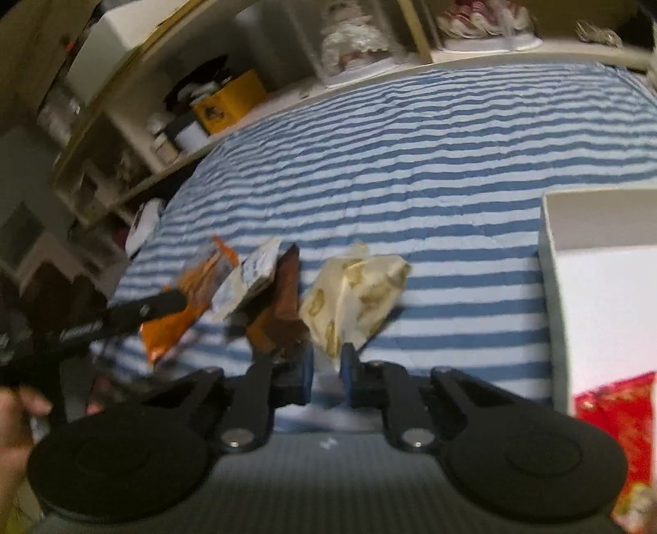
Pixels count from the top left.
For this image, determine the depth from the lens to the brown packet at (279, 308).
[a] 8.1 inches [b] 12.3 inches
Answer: a
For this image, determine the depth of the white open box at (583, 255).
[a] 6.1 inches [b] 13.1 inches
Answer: a
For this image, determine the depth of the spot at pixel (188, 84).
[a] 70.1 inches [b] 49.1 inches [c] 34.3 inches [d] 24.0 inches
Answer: d
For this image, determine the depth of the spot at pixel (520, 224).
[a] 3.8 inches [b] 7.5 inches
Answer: b
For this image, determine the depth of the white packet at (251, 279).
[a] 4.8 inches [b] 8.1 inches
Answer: b
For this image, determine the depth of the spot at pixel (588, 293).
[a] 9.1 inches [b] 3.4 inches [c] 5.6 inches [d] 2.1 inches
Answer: c
